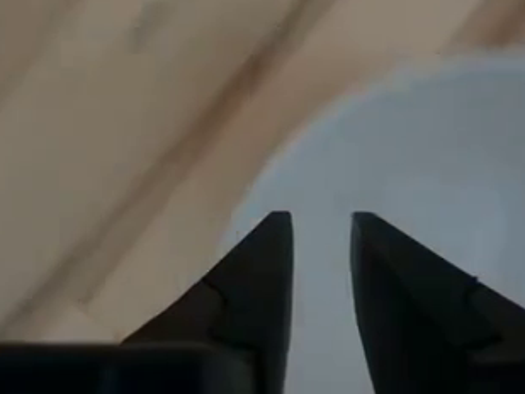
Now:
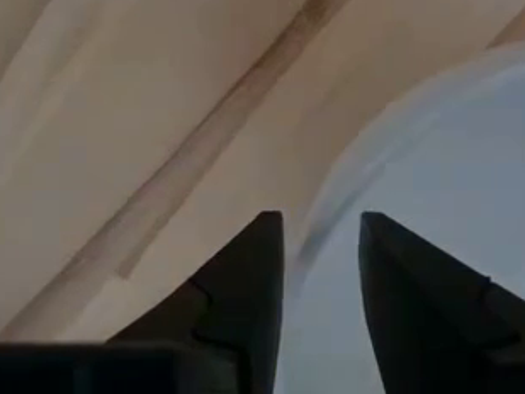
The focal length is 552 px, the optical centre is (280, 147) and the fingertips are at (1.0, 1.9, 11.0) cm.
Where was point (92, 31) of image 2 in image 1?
[71, 81]
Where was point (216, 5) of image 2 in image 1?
[173, 66]
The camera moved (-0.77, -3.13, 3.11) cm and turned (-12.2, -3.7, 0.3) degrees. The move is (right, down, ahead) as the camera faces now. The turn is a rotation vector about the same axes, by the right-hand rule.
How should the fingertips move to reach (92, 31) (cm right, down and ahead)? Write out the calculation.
Same point in image 1: (71, 81)
Lens distortion: small
Without the rotation = (71, 81) rotated by (12.2, 3.7, -0.3) degrees = (101, -39)
Disparity in y = -39 − 31 = -70 px
Pixels from centre = -39 − 147 = -186 px
Depth = (focal length × move down − pixels from centre × move ahead) ÷ disparity = (552 × (-3.13) − (-186) × 3.11) ÷ (-70) = (-1727.76 − (-578.46)) ÷ (-70) = -1149.3 ÷ (-70) = 16.4 cm
Right of the camera = (x − centre x) × depth ÷ focal length = (92 − 280) × 16.4 ÷ 552 = -5.6 cm
Down from the camera = (y − centre y) × depth ÷ focal length = (31 − 147) × 16.4 ÷ 552 = -3.4 cm
Offset = (right, down, depth) − fingertips = (-5.6, -3.4, 16.4) − (1.0, 1.9, 11.0) = (-6.6, -5.3, 5.4) cm
If I closed now, would that point be between the fingertips? no
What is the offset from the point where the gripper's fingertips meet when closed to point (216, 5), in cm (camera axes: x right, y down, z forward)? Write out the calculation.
Same point in image 1: (173, 66)
Lens distortion: small
Without the rotation = (173, 66) rotated by (12.2, 3.7, -0.3) degrees = (204, -58)
Disparity in y = -58 − 5 = -63 px
Pixels from centre = -58 − 147 = -205 px
Depth = (focal length × move down − pixels from centre × move ahead) ÷ disparity = (552 × (-3.13) − (-205) × 3.11) ÷ (-63) = (-1727.76 − (-637.55)) ÷ (-63) = -1090.21 ÷ (-63) = 17.3 cm
Right of the camera = (x − centre x) × depth ÷ focal length = (216 − 280) × 17.3 ÷ 552 = -2.0 cm
Down from the camera = (y − centre y) × depth ÷ focal length = (5 − 147) × 17.3 ÷ 552 = -4.5 cm
Offset = (right, down, depth) − fingertips = (-2.0, -4.5, 17.3) − (1.0, 1.9, 11.0) = (-3.0, -6.4, 6.3) cm
If I closed now, would that point be between the fingertips? no
